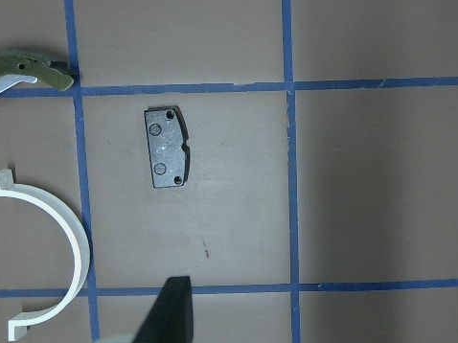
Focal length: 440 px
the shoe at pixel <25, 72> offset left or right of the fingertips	left by 30.0 cm
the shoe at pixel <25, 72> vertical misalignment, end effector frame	up by 7.6 cm
